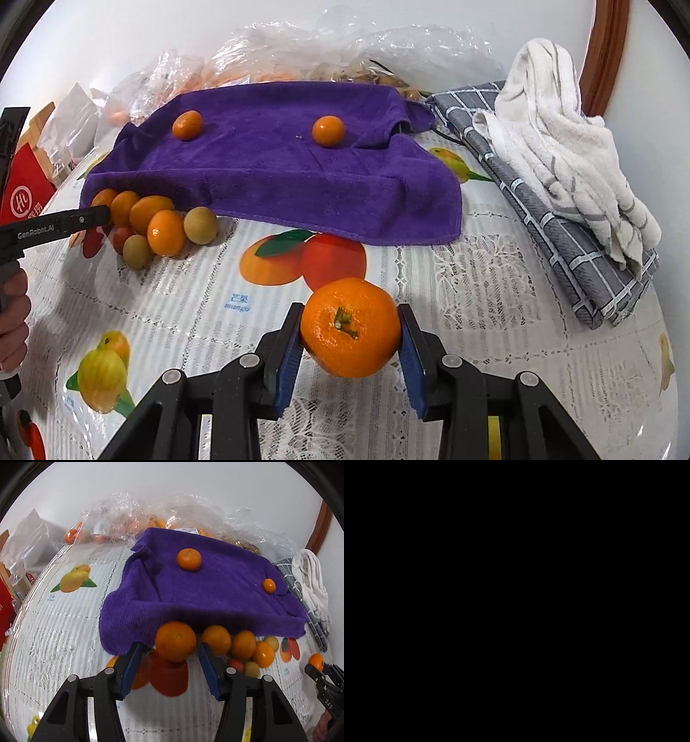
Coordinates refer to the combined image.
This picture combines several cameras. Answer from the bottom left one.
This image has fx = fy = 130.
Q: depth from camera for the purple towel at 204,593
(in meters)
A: 0.186 meters
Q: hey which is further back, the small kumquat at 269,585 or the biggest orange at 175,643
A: the small kumquat
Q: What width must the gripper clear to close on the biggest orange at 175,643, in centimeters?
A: 3.7 centimeters
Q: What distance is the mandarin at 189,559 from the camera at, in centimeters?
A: 19.2 centimeters
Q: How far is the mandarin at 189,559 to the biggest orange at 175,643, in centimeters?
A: 13.6 centimeters
